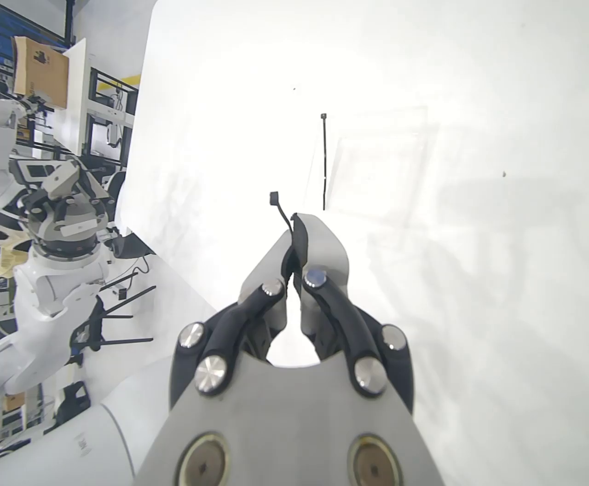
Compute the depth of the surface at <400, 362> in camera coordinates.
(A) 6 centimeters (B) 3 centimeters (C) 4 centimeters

A

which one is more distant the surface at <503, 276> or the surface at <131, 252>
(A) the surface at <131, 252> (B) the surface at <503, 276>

A

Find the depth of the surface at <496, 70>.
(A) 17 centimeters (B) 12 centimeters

A

